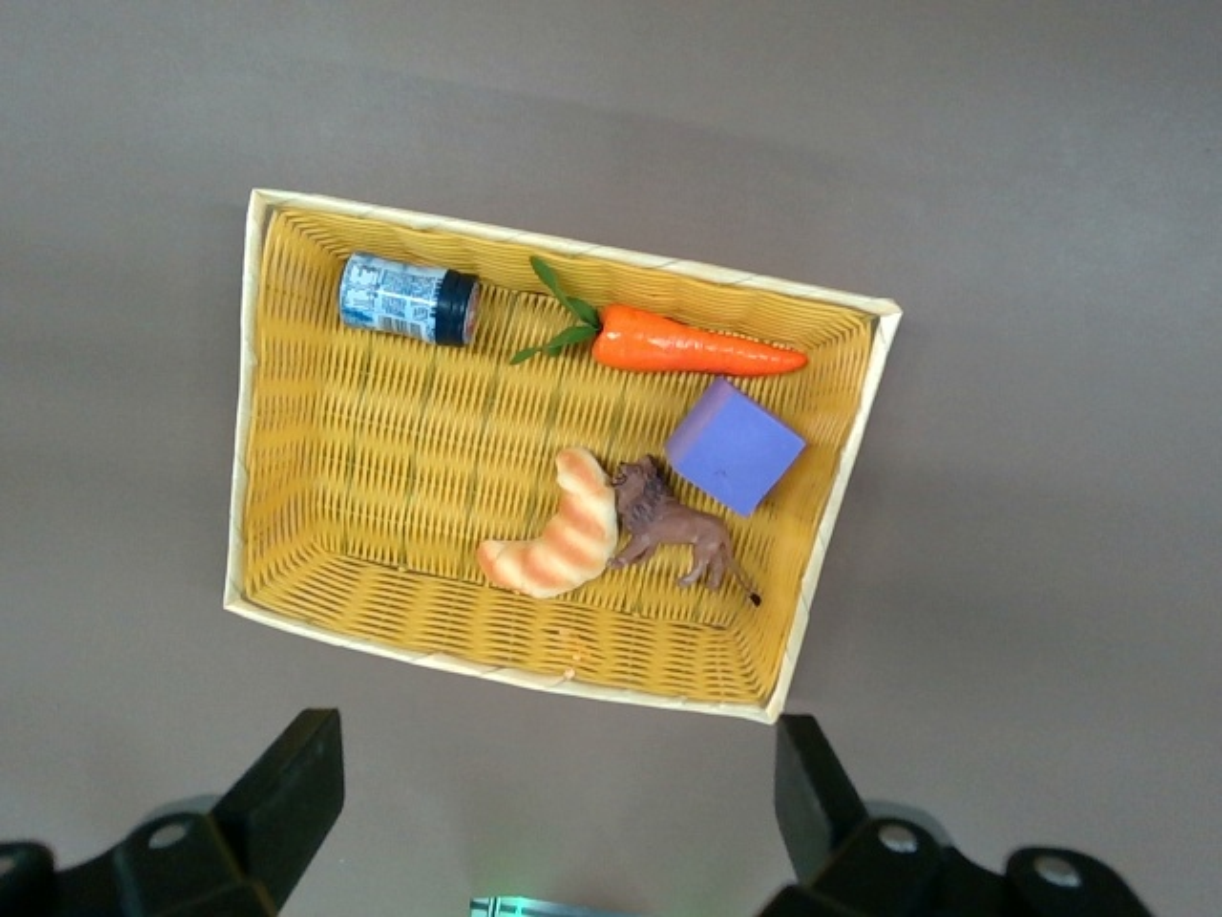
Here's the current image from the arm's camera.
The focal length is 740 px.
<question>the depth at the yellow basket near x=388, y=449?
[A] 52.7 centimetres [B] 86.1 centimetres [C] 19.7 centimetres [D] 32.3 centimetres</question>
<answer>A</answer>
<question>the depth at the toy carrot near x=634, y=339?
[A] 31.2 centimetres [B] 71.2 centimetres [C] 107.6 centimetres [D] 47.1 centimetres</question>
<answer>D</answer>
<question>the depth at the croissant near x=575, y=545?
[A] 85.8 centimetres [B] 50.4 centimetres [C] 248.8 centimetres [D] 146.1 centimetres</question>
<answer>B</answer>
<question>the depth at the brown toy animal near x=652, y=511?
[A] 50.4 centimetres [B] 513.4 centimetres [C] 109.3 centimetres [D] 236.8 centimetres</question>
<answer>A</answer>
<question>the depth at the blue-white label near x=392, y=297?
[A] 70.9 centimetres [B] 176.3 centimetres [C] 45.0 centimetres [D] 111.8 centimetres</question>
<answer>C</answer>
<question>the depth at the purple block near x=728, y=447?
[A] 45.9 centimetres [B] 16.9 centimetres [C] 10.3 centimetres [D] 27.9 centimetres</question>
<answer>A</answer>
